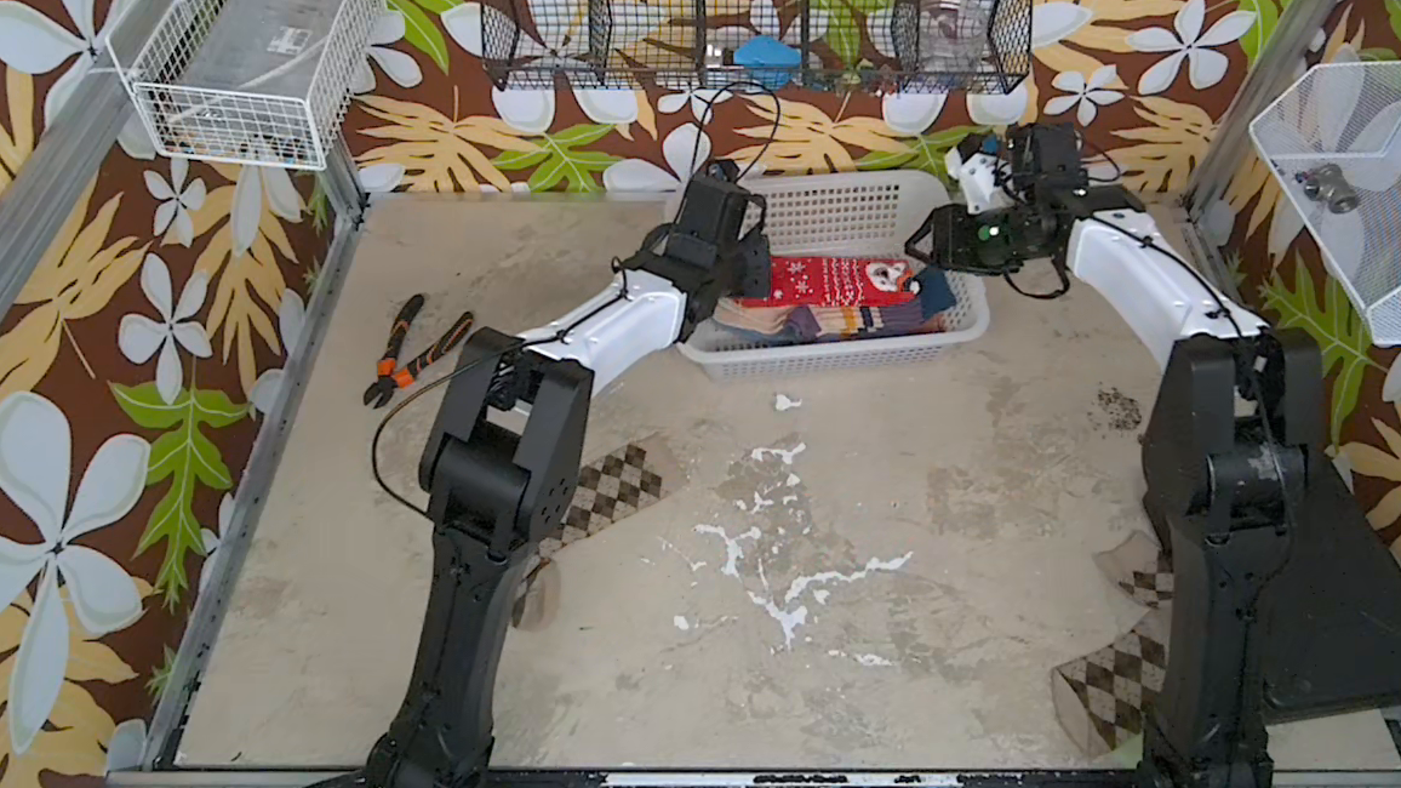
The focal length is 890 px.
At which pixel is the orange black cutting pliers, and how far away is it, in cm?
(461, 324), 107.4 cm
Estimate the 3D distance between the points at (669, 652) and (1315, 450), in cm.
57.5
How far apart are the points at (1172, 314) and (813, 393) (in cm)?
47.1
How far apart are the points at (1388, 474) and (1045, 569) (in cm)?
36.8
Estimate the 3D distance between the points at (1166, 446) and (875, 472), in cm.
40.1
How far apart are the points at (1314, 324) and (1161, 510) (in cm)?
57.0
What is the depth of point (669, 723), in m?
0.816
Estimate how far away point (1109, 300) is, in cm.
71.0
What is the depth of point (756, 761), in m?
0.795
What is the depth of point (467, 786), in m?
0.665
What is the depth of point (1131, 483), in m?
0.957
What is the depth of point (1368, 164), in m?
0.907
